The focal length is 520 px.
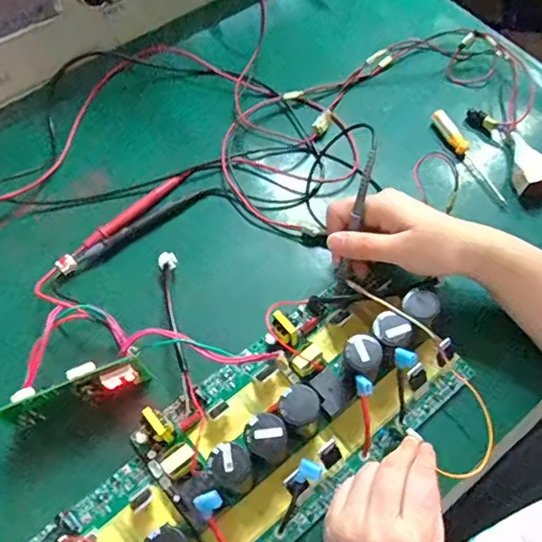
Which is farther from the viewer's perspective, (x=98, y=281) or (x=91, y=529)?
(x=98, y=281)

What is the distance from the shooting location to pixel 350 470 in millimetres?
385

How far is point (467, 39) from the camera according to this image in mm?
560

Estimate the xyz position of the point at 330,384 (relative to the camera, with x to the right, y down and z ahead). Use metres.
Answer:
(0.047, 0.088, 0.399)

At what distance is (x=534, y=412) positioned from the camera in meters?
0.416

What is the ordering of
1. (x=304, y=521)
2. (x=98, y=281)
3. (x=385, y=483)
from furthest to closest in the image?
1. (x=98, y=281)
2. (x=304, y=521)
3. (x=385, y=483)

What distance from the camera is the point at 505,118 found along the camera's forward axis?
535 millimetres

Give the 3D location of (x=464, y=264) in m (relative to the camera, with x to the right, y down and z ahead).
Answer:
(0.149, -0.005, 0.390)

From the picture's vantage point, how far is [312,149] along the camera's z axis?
54.4 cm

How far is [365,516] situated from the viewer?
317mm

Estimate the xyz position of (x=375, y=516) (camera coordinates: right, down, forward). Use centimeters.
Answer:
(6.6, 15.5, 31.5)

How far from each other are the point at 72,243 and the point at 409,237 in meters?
0.340

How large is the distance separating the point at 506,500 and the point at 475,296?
0.332m

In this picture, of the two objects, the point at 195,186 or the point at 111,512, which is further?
the point at 195,186

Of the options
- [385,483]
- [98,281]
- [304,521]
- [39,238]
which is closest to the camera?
[385,483]

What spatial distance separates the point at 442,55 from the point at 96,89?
368mm

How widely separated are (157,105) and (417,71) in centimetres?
28.2

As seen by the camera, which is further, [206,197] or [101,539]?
[206,197]

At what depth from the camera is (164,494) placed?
383mm

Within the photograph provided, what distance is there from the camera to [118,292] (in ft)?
1.599

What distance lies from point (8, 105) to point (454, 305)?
476 mm

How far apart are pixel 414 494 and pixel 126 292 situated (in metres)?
0.306

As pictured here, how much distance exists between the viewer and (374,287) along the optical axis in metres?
0.445
